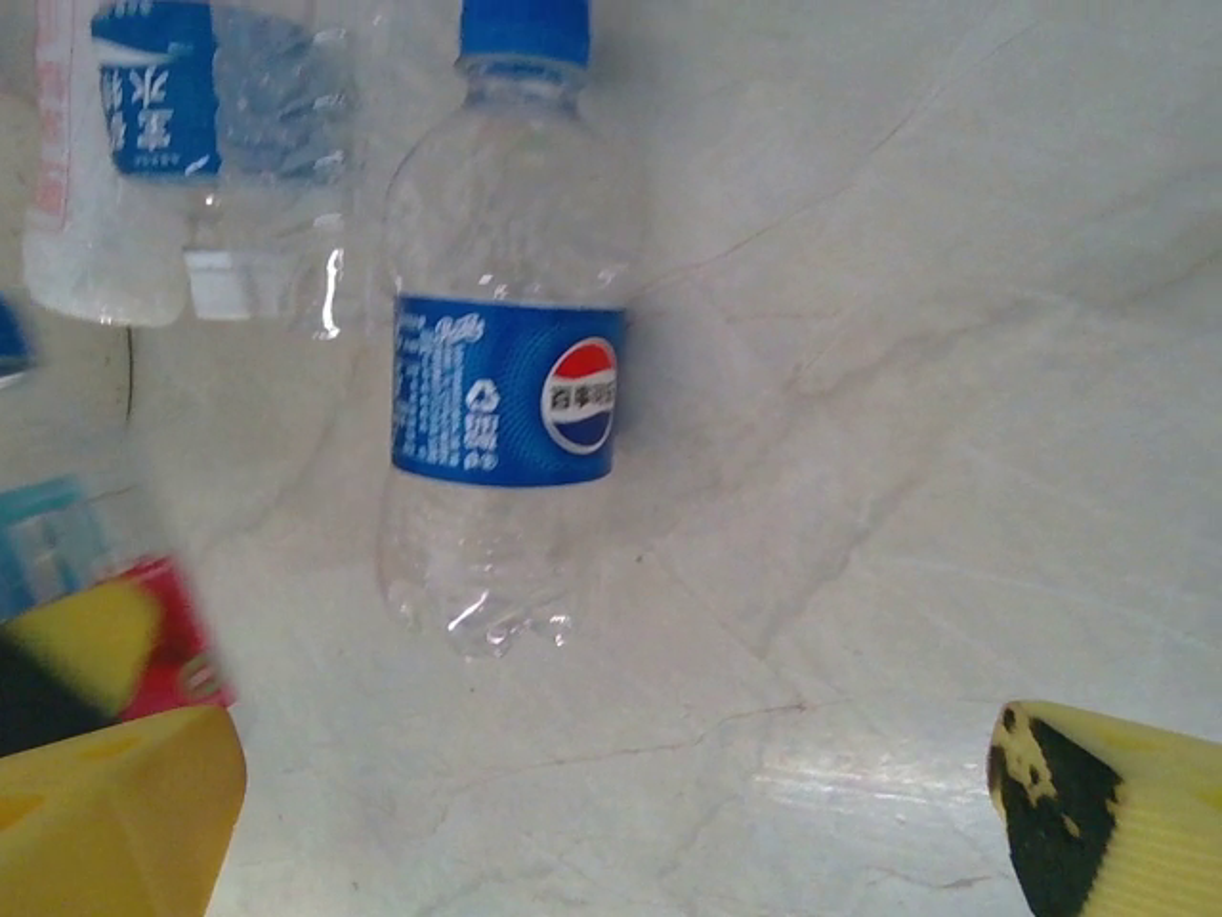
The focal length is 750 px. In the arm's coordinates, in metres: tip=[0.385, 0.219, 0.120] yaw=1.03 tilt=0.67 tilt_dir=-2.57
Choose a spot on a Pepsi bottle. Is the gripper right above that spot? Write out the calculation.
Pepsi bottle: pixel (506, 383)
Spot straight below the gripper: (868, 542)
Gap right in the image ≈ -0.064 m
Gap up in the image ≈ 0.039 m
Image right, in the arm's axes = (cos(yaw), sin(yaw)) = (cos(1.03), sin(1.03)) = (0.515, 0.857)
Image up, in the arm's axes = (-sin(yaw), cos(yaw)) = (-0.857, 0.515)
Move = gap right × image right + gap up × image up = -0.064 × (0.515, 0.857) + 0.039 × (-0.857, 0.515) = (-0.066, -0.035) m
Goal = tip + move = (0.385, 0.219) + (-0.066, -0.035) = (0.319, 0.184) m
Length of the move = √((-0.066)² + (-0.035)²) = 0.075 m
Lined up (within 0.02 m)? 0.075 ≥ 0.02, so no
